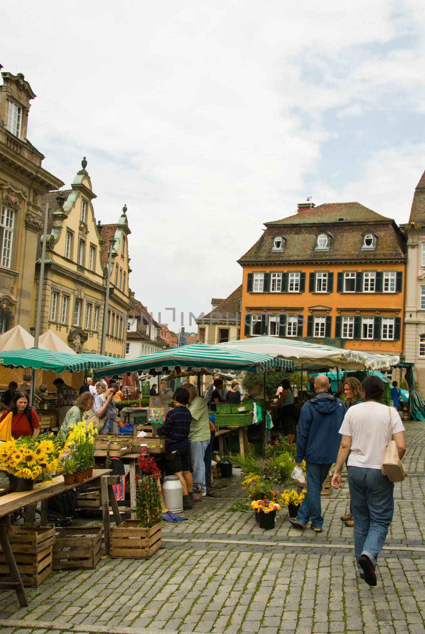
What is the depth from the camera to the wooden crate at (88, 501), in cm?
893.0
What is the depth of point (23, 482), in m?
5.875
